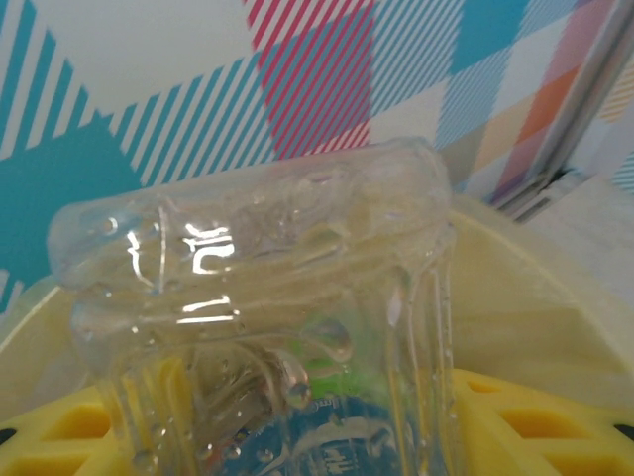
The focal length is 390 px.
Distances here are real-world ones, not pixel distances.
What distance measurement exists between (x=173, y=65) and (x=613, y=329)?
22.8 centimetres

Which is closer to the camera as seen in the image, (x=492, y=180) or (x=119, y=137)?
(x=119, y=137)

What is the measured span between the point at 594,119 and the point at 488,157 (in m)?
0.186

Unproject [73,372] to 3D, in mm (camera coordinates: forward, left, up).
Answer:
(197, 121, -68)

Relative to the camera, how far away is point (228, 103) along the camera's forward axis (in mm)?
226

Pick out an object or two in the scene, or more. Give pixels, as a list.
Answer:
- crushed clear bottle (259, 269)
- bin (535, 308)

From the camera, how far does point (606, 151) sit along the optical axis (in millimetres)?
550

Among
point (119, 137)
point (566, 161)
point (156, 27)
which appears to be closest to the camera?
point (156, 27)

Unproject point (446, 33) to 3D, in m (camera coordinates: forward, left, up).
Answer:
(0.293, -0.103, 0.157)

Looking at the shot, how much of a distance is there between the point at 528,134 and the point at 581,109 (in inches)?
3.26

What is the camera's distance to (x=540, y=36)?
377mm

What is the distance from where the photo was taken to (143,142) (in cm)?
21.1

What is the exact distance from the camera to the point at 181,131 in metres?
0.221

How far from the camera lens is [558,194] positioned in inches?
22.48

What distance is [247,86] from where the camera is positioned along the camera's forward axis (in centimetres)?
22.5

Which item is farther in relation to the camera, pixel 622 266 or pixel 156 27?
pixel 622 266

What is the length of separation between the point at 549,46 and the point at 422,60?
200 mm

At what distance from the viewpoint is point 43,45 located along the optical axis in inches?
6.24
